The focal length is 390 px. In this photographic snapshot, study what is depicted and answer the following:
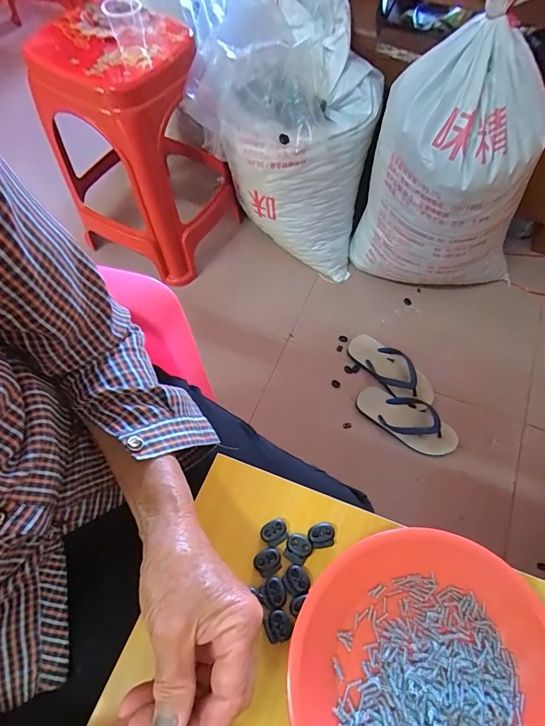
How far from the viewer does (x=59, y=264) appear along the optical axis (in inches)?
11.81

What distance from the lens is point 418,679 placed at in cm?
25.5

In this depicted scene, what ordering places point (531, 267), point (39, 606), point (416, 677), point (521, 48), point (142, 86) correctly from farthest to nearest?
point (531, 267), point (142, 86), point (521, 48), point (39, 606), point (416, 677)

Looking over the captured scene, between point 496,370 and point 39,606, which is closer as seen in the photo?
point 39,606

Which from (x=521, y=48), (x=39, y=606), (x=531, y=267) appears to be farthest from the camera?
(x=531, y=267)

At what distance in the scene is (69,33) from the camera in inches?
31.94

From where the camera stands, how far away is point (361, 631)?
0.912 feet

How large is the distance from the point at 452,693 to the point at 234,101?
100.6 centimetres

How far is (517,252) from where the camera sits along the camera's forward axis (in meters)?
1.09

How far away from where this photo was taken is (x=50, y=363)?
0.33 meters

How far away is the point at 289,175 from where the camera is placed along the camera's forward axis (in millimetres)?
889

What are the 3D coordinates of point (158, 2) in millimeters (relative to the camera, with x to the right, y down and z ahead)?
(-232, -747, 933)

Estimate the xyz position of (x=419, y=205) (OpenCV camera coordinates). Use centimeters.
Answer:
(29.9, -30.5, 80.9)

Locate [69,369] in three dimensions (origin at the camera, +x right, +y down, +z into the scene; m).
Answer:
(-0.173, 0.010, 0.353)

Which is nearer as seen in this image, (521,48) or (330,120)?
(521,48)

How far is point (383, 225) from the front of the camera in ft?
3.00

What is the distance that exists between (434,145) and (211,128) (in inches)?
16.82

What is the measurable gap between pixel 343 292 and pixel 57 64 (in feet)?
2.35

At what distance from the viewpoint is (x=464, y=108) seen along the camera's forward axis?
70.5 cm

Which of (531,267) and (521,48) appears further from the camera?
(531,267)

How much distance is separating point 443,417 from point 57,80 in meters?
1.01

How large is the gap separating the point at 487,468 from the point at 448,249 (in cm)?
48.1

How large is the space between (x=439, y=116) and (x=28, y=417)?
30.55 inches
